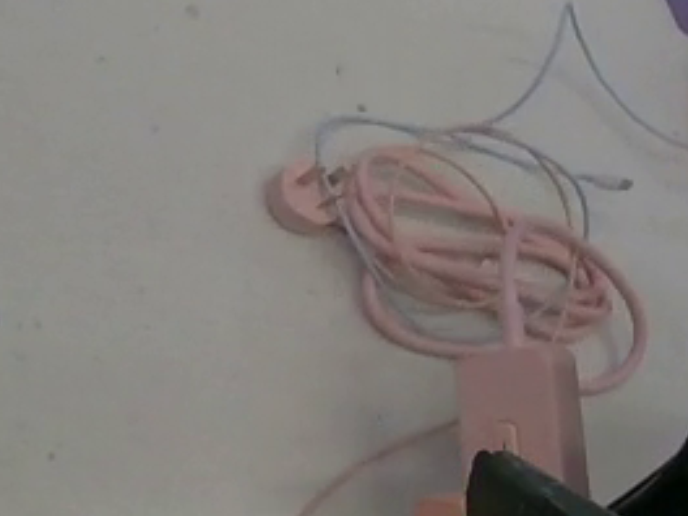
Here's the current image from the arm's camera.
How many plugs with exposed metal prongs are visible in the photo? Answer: One plug
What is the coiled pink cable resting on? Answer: A pale, whitish surface
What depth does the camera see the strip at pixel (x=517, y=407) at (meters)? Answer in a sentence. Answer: The camera is 0.416 meters from the strip at pixel (x=517, y=407).
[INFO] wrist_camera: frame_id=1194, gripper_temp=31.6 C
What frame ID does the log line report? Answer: 1194
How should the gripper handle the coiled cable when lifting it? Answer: It should grasp the bundled loops together and lift slowly so that the thinner cords do not snag.
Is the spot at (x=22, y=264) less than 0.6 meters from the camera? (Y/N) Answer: Y
